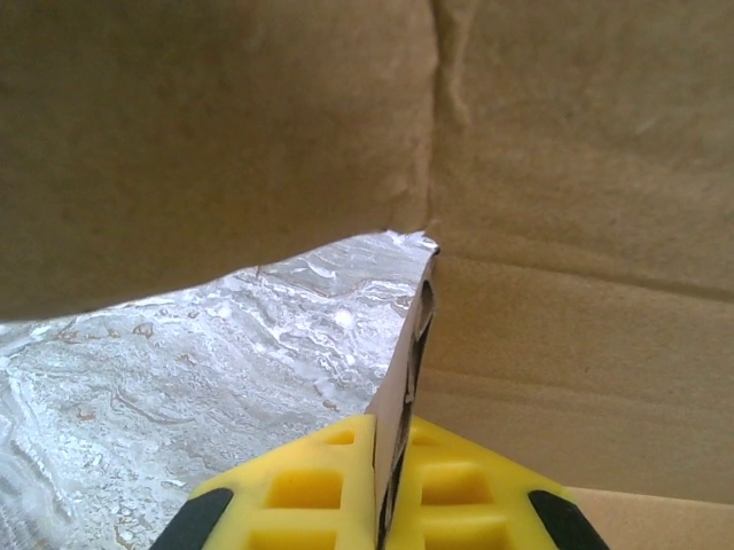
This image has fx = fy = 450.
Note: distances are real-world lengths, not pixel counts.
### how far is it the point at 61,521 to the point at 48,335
13.5 centimetres

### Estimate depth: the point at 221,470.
22.7 centimetres

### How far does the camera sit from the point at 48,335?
28.5 centimetres

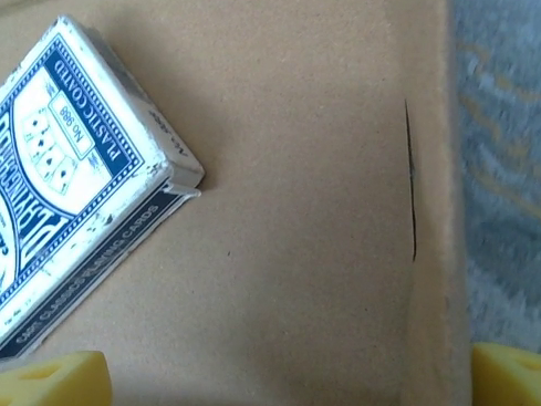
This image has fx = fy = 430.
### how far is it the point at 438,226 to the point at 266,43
7.4 centimetres

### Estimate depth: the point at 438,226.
9.8 centimetres

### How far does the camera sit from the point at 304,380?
11.2 centimetres

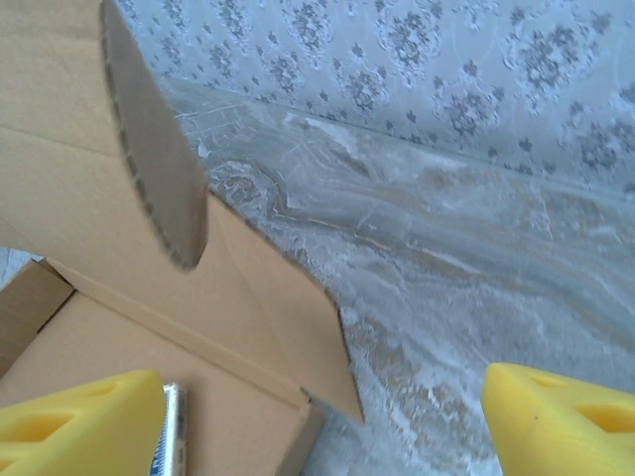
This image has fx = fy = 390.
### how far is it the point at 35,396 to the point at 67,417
32.2 centimetres

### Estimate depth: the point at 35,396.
31.5 centimetres

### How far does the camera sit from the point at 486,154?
38.5 centimetres

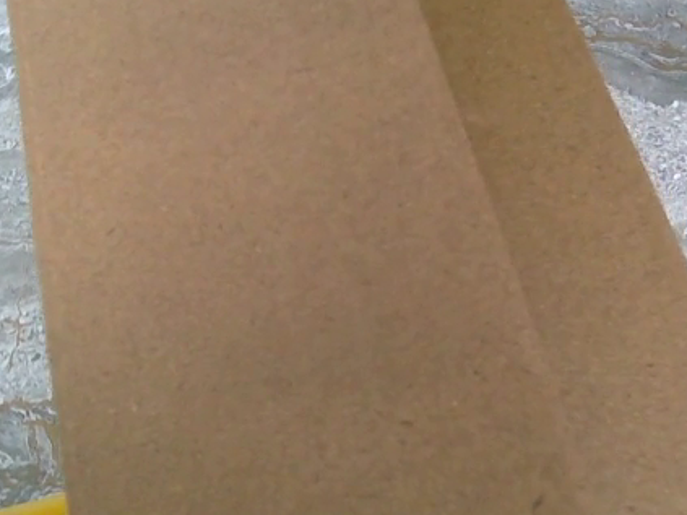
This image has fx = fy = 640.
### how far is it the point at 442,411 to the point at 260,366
1.9 centimetres

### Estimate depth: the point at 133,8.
8.1 centimetres

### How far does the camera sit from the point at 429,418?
6.3 centimetres

